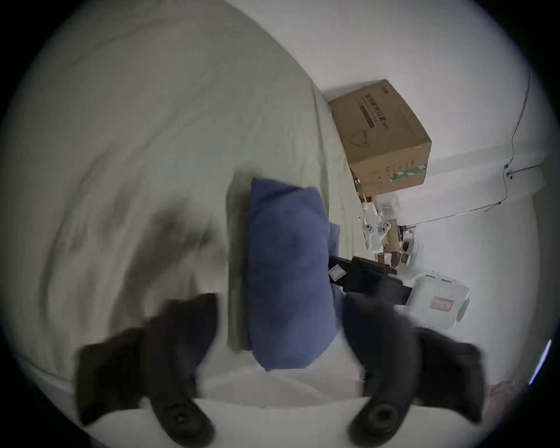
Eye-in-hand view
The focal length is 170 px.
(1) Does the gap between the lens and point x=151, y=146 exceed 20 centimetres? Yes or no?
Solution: no
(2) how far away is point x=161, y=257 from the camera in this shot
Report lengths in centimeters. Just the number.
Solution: 9.0
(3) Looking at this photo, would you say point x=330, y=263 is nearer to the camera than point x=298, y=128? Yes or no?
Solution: yes
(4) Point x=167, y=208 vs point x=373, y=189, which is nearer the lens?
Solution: point x=167, y=208
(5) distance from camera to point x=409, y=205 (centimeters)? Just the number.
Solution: 213.7
